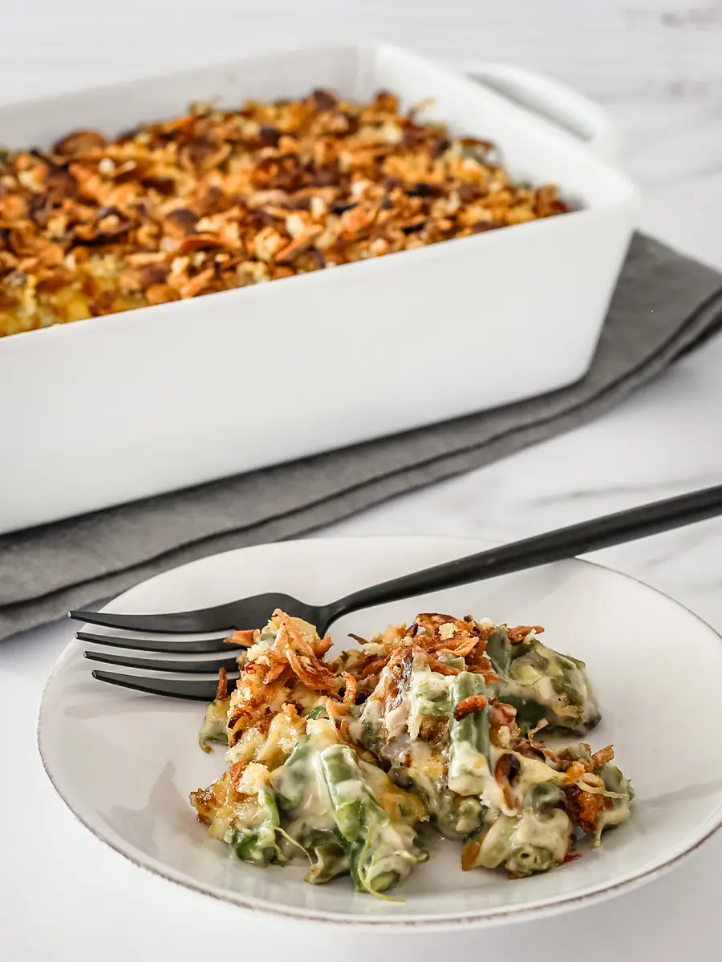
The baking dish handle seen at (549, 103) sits 75 centimetres from the camera.
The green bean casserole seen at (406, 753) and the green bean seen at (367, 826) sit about 2 centimetres from each other.
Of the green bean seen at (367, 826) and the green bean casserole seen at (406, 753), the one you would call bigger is the green bean casserole.
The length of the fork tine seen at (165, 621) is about 5 centimetres.
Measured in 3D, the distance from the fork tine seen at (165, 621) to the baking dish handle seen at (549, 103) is 33 centimetres.
